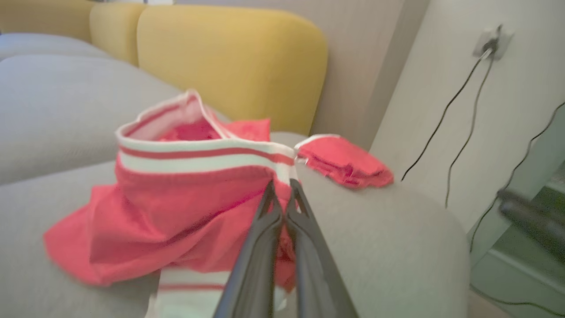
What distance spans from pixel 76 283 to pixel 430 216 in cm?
48.0

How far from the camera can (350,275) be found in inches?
9.02

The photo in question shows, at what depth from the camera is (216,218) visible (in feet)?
0.442

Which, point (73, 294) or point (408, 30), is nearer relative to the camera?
point (73, 294)

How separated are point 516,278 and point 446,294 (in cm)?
74.4

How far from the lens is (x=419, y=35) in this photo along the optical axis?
31.35 inches

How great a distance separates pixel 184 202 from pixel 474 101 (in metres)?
0.992

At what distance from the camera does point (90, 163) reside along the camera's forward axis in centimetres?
41.8

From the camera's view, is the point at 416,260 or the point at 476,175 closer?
the point at 416,260

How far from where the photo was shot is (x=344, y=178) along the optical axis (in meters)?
0.387

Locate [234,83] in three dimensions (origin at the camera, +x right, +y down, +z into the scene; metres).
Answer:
(-0.163, -0.287, 0.725)

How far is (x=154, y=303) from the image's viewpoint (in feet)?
0.521

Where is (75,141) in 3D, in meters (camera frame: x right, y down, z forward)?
(-0.409, -0.052, 0.410)

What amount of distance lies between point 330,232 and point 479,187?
834 millimetres

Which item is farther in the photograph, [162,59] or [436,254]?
[162,59]

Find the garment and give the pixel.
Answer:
(185, 194)

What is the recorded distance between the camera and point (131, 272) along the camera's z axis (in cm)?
14.5

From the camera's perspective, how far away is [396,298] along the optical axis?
0.736ft
